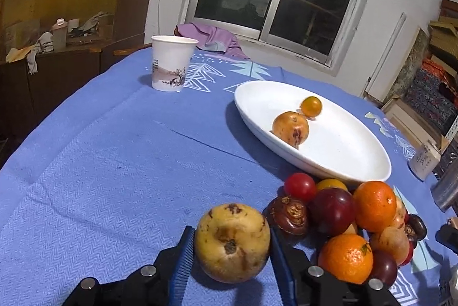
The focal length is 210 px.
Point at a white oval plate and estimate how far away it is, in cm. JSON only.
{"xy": [342, 157], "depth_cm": 27.2}
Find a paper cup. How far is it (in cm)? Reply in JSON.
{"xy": [172, 62], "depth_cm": 25.9}
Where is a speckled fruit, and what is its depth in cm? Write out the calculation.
Location: (290, 127)
Endpoints: (276, 116), (307, 137)
Size in the image = sqrt((307 - 276)**2 + (137 - 116)**2) = 37 px
Physical size ~ 4.2 cm
Distance = focal length * physical size / size in the image = 210 * 4.2 / 37 = 23.8 cm
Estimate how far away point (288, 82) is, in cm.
46.9
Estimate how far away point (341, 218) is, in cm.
13.8
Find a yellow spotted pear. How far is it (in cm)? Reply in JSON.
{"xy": [232, 242], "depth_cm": 10.1}
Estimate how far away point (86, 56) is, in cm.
65.1
